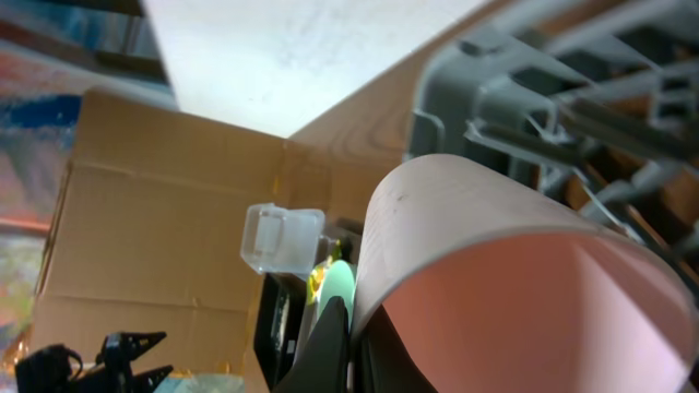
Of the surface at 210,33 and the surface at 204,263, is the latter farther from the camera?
Yes
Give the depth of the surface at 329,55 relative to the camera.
Around 55.1 cm
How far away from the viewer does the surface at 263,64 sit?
Around 65.1 cm
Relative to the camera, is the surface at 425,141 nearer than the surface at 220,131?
Yes
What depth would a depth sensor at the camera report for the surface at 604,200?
Around 19.3 cm
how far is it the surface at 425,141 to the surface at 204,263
Around 109.6 cm
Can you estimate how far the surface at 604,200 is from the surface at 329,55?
Around 45.3 cm
